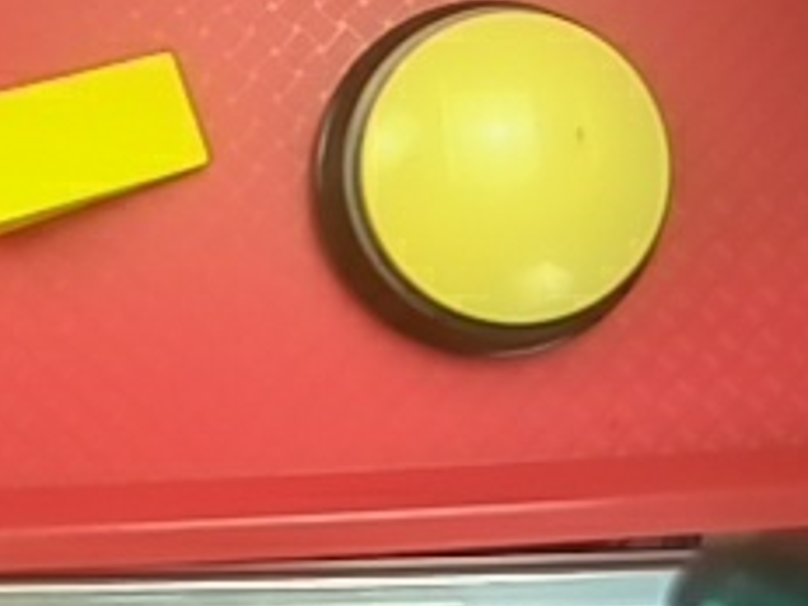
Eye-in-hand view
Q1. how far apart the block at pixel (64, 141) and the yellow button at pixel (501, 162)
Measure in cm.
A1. 10.2cm

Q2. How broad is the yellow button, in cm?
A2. 7.3cm

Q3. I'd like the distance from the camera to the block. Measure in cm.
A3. 27.4cm

